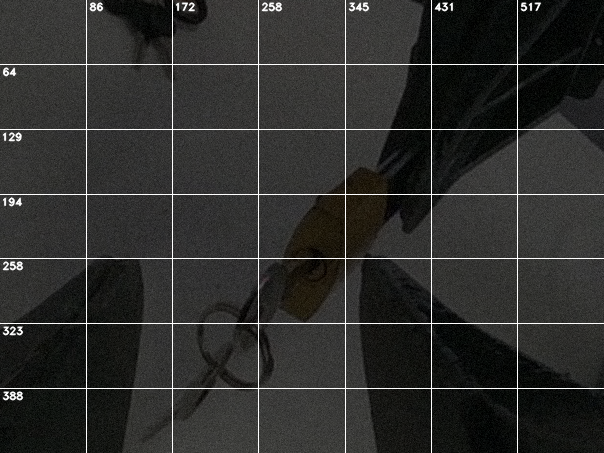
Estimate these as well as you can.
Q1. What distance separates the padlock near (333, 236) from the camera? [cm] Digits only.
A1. 16.3

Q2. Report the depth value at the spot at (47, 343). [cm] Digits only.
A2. 9.6

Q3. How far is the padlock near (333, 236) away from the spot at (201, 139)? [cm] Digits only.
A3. 28.8

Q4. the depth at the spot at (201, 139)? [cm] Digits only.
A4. 43.8

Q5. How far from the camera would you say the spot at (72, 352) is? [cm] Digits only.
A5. 9.5

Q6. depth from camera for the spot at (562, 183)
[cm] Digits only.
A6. 63.1

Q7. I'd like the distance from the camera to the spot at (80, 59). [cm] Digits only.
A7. 42.3

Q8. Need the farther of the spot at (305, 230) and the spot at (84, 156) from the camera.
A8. spot at (84, 156)

